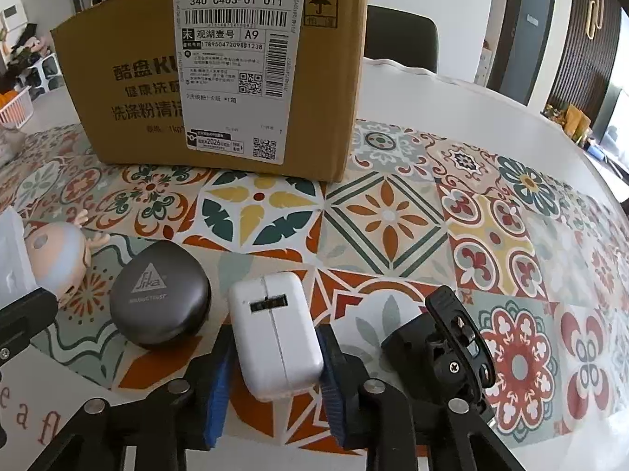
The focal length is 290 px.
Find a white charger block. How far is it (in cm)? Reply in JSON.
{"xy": [276, 334], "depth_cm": 9.8}
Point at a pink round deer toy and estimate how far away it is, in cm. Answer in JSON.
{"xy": [59, 260], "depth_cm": 13.8}
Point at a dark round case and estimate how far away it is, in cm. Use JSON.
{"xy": [160, 294], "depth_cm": 12.4}
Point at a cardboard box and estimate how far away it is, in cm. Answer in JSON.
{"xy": [219, 74], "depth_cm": 14.3}
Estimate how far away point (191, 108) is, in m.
0.166
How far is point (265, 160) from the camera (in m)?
0.192
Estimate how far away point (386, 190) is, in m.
0.198
